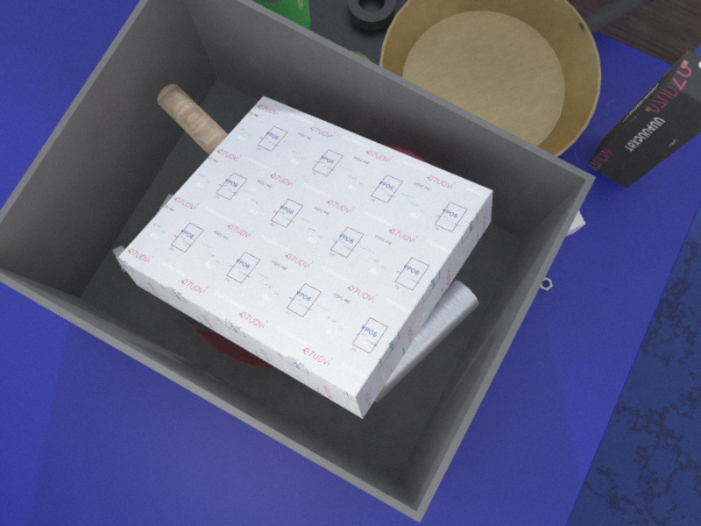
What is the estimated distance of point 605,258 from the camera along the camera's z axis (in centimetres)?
78.6

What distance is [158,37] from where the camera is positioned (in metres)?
0.649

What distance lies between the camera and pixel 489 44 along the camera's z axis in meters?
0.828

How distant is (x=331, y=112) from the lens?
0.731 meters

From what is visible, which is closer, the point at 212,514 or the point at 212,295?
the point at 212,295

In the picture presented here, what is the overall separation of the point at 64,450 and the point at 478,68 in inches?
24.17

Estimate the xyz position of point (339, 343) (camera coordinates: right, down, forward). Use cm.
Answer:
(-0.8, 5.6, 50.2)

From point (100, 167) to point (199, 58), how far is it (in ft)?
0.544

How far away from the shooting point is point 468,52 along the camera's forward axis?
2.711 ft

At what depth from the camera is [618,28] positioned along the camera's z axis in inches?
49.15

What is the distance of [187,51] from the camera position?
718mm

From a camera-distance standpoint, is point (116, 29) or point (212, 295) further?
point (116, 29)

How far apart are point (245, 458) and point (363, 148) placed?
1.167 feet

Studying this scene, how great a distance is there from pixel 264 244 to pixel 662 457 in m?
1.192

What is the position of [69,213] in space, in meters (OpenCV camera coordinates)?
(-0.258, -0.046, 0.661)

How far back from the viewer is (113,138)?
66.6 centimetres

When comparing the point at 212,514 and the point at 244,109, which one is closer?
the point at 212,514
